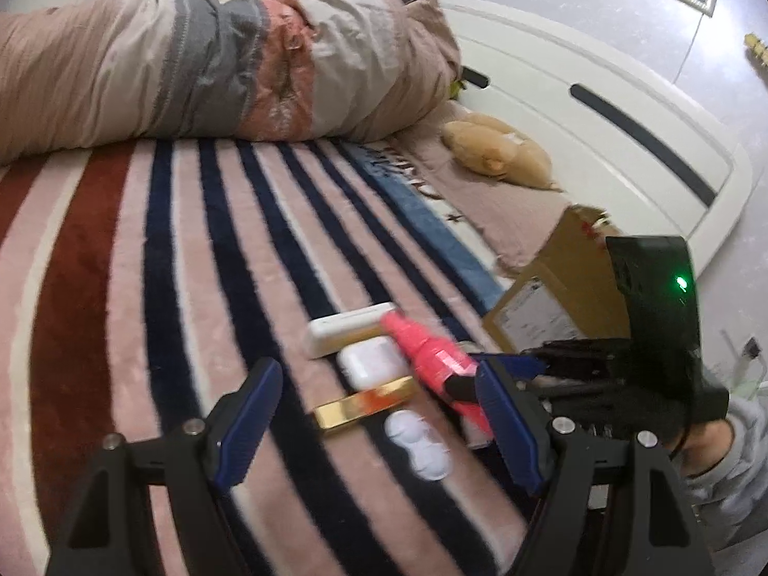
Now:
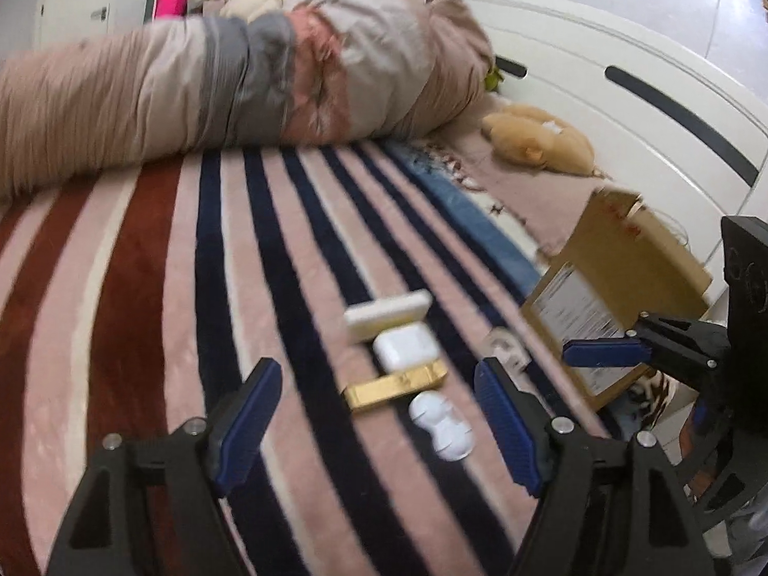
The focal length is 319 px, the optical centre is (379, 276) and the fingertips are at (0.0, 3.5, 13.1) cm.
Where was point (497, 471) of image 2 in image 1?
[474, 487]
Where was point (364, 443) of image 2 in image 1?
[337, 466]
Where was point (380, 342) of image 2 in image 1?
[346, 357]
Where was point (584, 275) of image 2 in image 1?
[551, 290]
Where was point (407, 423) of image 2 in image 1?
[381, 443]
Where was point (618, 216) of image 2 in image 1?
[591, 232]
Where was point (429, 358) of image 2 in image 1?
[399, 374]
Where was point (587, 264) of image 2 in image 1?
[555, 279]
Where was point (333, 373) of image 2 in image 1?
[298, 390]
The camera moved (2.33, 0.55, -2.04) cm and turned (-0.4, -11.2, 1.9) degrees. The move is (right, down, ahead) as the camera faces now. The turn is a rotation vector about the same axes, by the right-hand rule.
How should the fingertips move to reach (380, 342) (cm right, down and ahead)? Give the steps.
Match in image 1: (346, 357)
Lens distortion: small
Without the rotation = (346, 357) rotated by (0.4, 11.2, -1.9) degrees = (411, 355)
Shift in x = 411 - 380 = 31 px
Pixels from centre = 411 - 379 = 32 px
Depth = (focal length * move right - pixels from centre * move ahead) / shift = (319 * 2.33 - 32 * (-2.04)) / 31 = (743.27 - (-65.28)) / 31 = 808.55 / 31 = 26.1 cm
Right of the camera = (x - centre x) * depth / focal length = (380 - 379) * 26.1 / 319 = 0.1 cm
Down from the camera = (y - centre y) * depth / focal length = (342 - 276) * 26.1 / 319 = 5.4 cm
Offset = (right, down, depth) - fingertips = (0.1, 5.4, 26.1) - (0.0, 3.5, 13.1) = (0.1, 1.9, 13.0) cm
Would closing now pinch that exact spot? no
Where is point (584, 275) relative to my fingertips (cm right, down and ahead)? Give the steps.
Match in image 1: (551, 290)
Lens distortion: too large to triangulate
Depth: about 25.9 cm
Right of the camera: about 19.6 cm
Down from the camera: about -0.1 cm
Offset = (right, down, depth) - fingertips = (19.6, -0.1, 25.9) - (0.0, 3.5, 13.1) = (19.6, -3.6, 12.8) cm
Would closing now pinch that exact spot? no
